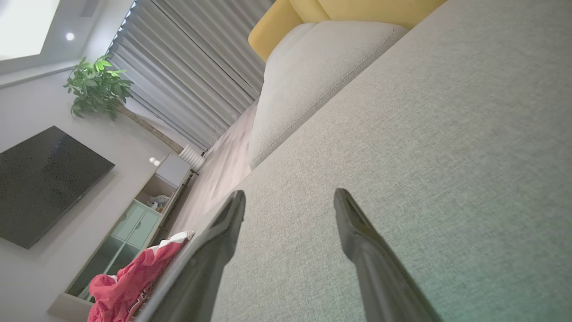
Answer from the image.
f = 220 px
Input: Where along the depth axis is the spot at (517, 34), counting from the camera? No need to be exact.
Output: 18 cm.
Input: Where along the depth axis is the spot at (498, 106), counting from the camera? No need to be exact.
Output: 15 cm.
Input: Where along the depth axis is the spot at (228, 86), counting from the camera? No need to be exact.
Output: 353 cm.
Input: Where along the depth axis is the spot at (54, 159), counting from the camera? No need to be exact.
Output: 208 cm.
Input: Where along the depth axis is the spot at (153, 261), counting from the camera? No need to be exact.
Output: 45 cm.
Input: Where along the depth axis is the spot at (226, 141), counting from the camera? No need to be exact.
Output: 315 cm.
